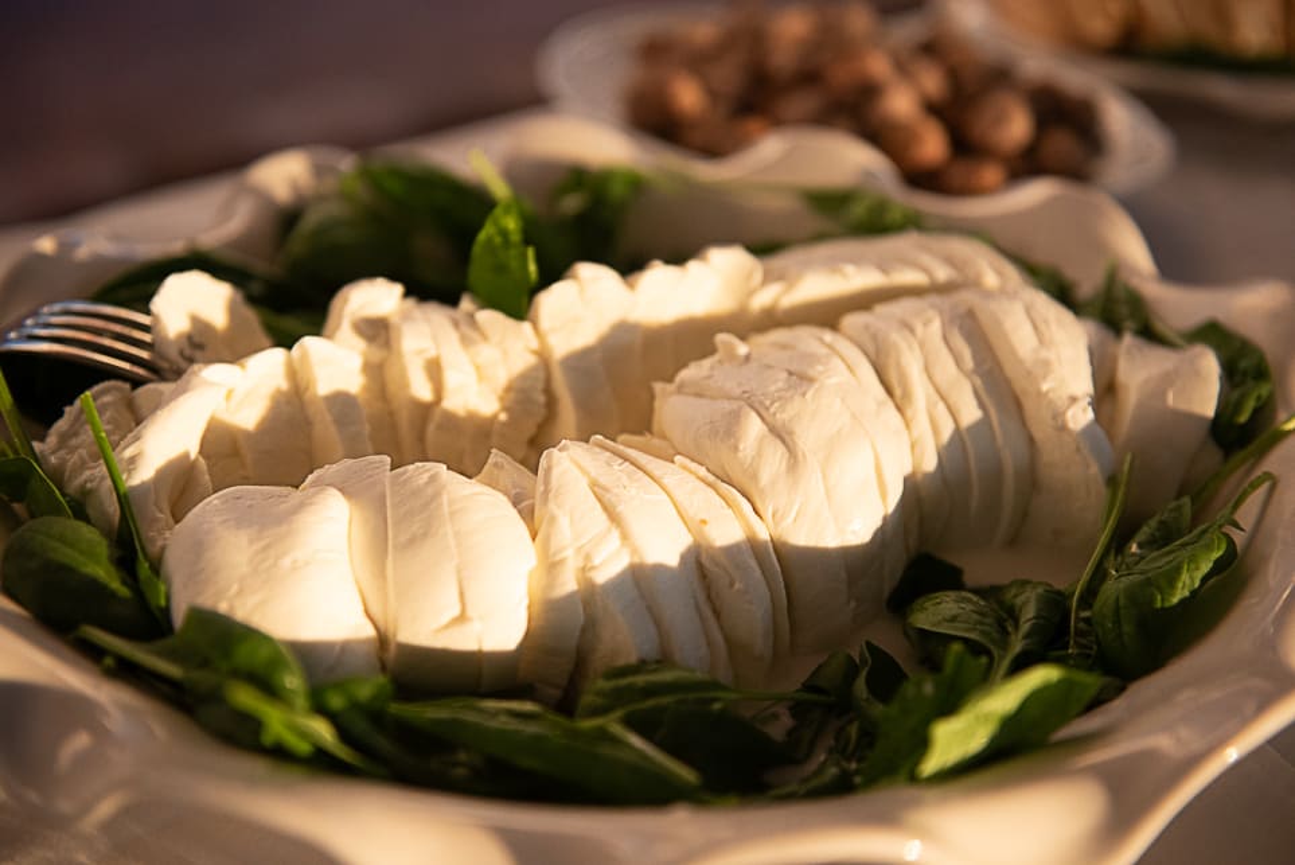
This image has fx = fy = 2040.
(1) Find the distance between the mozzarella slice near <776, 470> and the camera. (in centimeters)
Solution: Roughly 42.6 cm.
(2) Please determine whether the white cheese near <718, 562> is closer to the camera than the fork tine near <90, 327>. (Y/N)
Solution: Y
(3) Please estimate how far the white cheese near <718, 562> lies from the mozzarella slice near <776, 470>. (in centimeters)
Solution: Straight line: 2.5 cm.
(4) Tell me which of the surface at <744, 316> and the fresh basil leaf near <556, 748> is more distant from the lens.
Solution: The surface at <744, 316> is the more distant one.
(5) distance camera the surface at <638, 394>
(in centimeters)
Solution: Depth: 48.6 cm.
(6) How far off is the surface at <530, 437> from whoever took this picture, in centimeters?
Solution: Roughly 47.7 cm from the viewpoint.
